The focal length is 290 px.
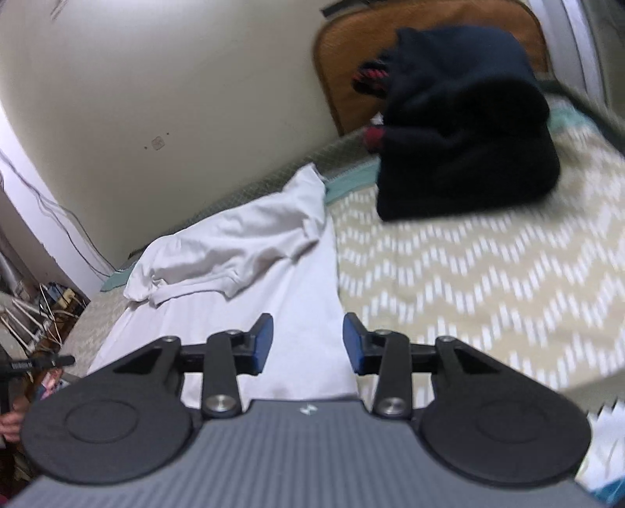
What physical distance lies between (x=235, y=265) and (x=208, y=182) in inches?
11.17

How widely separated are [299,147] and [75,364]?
1.825ft

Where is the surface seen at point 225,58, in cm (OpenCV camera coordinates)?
(-13.5, -31.2, 36.4)

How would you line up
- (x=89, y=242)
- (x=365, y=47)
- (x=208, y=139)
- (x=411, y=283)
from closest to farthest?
(x=411, y=283), (x=365, y=47), (x=208, y=139), (x=89, y=242)

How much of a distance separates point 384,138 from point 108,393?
27.5cm

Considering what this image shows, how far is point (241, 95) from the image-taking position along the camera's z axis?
1.319 ft

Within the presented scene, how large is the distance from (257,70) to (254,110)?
0.068 meters

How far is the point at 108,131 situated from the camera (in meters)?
0.481

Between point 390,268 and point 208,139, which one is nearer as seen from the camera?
point 390,268

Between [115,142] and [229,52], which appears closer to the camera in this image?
[229,52]

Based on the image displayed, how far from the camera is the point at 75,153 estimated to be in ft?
1.749

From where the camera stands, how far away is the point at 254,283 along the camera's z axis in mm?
291

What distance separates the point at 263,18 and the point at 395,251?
1.253 ft

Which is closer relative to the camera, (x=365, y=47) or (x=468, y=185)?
(x=468, y=185)

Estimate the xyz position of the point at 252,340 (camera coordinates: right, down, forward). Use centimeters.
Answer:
(-2.0, 2.8, 9.5)

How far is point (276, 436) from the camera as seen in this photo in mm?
49

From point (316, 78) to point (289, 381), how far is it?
39.5cm

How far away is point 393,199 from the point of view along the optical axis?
272 millimetres

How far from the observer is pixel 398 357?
79 mm

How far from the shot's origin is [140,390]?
0.056 meters

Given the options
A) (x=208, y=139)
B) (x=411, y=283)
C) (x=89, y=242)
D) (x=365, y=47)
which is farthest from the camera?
(x=89, y=242)

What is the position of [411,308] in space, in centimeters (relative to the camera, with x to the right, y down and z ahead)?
(7.0, 3.5, 19.5)

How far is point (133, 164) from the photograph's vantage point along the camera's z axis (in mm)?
528
